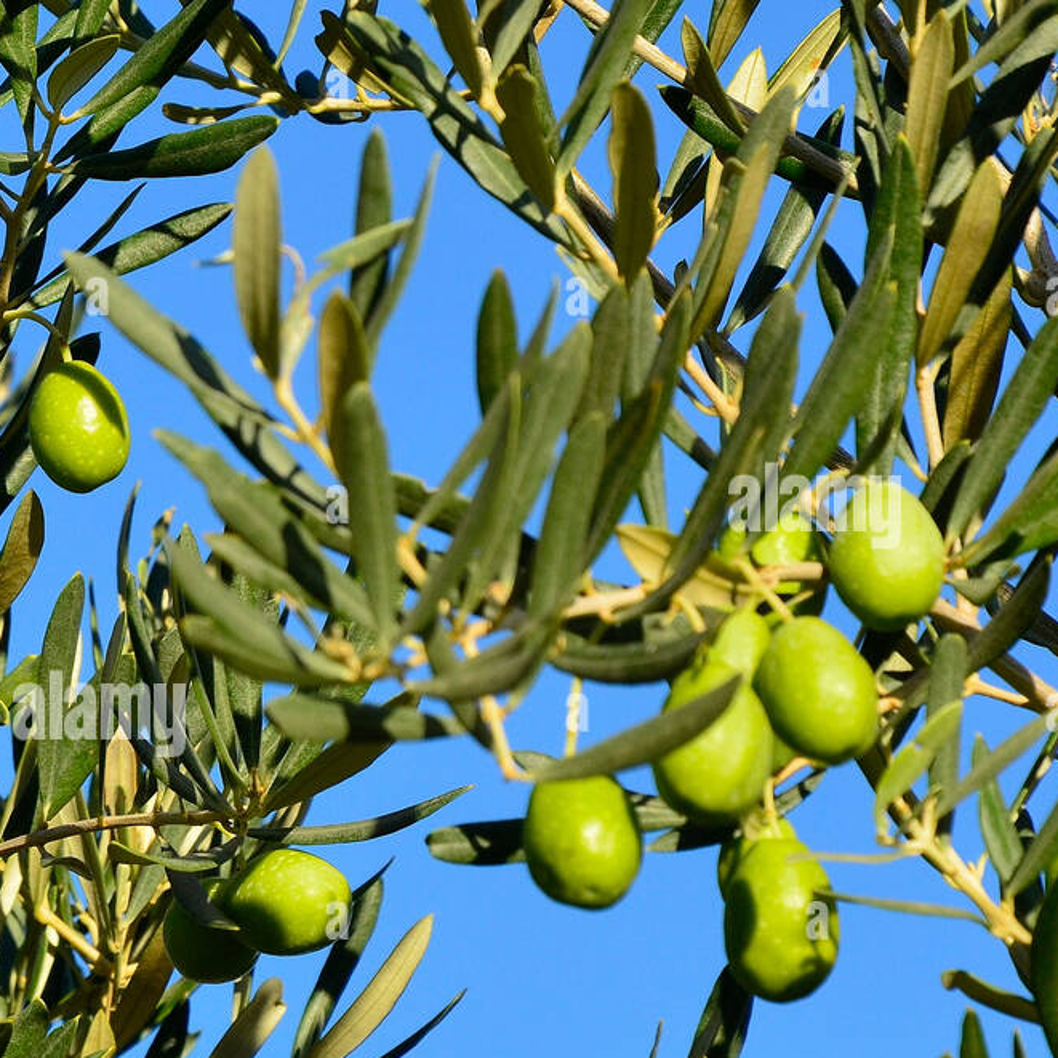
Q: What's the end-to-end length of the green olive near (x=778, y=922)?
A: About 2.4 centimetres
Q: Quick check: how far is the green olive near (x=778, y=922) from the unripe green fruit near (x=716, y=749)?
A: About 3.6 centimetres
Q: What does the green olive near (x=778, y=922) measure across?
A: About 1.7 centimetres
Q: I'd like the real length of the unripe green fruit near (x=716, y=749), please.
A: About 2.3 centimetres
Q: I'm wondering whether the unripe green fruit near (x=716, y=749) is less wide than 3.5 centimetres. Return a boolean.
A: True
